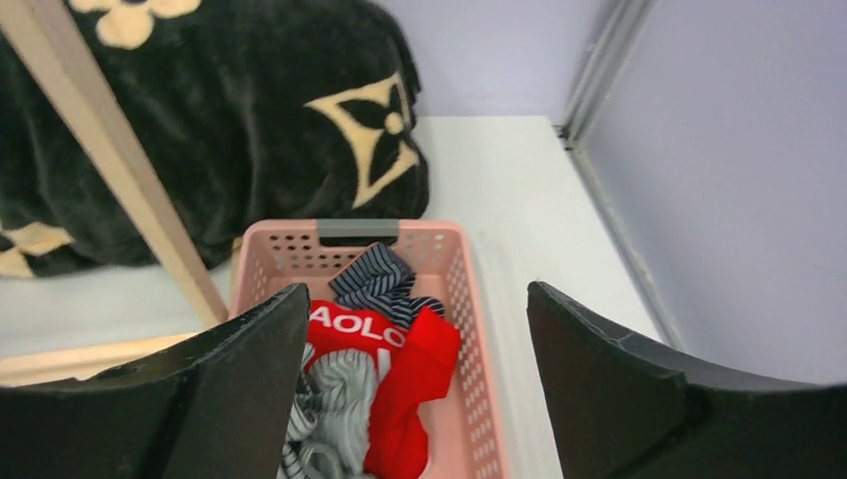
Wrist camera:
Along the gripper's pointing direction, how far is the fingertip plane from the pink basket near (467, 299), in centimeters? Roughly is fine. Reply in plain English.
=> The forward distance from the fingertips along the gripper's axis to the pink basket near (467, 299) is 13 centimeters.
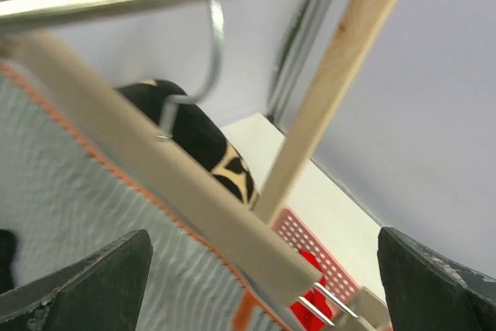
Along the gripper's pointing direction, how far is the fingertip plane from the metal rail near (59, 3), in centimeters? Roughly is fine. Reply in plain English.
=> The forward distance from the fingertips along the gripper's axis to the metal rail near (59, 3) is 2 centimeters.
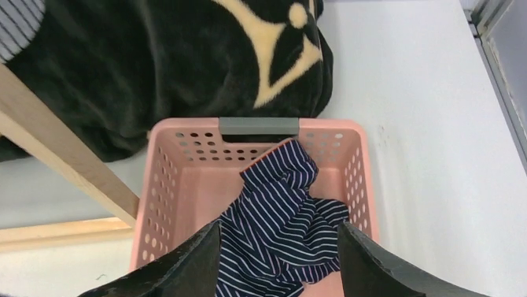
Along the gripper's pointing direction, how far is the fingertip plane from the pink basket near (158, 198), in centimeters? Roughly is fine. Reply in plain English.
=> The forward distance from the fingertips along the gripper's axis to the pink basket near (158, 198) is 12 centimeters.
